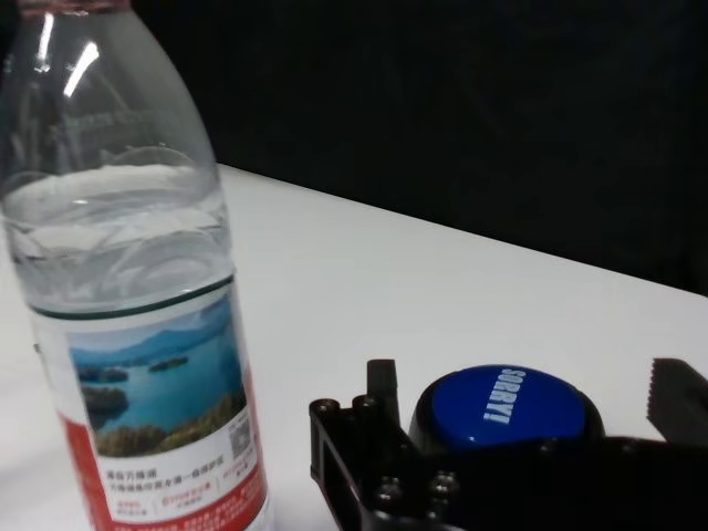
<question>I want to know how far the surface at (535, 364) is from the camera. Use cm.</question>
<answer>Maybe 38.5 centimeters.</answer>
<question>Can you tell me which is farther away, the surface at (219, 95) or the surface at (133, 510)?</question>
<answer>The surface at (219, 95) is farther.</answer>
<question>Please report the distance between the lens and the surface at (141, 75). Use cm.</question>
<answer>17.8 centimeters, roughly.</answer>
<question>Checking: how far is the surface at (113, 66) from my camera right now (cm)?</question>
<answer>About 17.4 centimeters.</answer>
